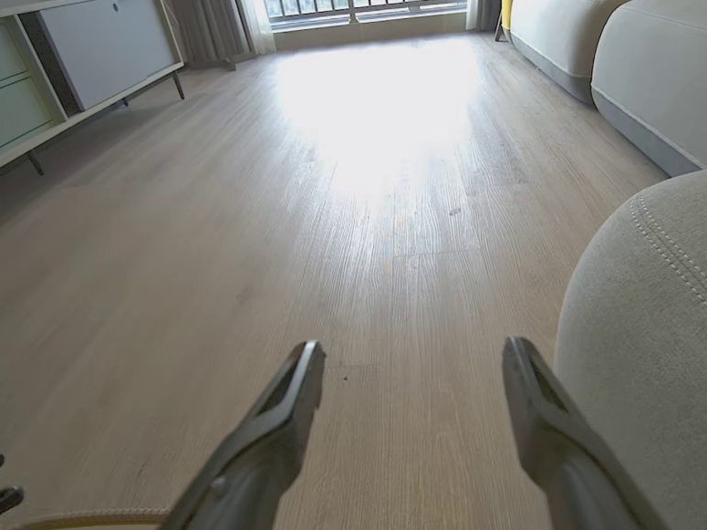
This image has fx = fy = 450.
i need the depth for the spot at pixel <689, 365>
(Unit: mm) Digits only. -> 219
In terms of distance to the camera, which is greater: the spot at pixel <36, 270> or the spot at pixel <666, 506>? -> spot at pixel <36, 270>
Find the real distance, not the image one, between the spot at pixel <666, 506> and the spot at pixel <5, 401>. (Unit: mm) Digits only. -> 926
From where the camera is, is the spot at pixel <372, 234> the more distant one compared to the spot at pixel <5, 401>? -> yes
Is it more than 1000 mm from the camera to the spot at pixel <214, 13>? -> yes
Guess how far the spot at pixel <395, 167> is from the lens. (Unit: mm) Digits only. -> 1323
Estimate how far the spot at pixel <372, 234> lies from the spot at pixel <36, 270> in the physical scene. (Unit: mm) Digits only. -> 807
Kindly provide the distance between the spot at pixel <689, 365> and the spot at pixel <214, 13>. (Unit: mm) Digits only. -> 3457
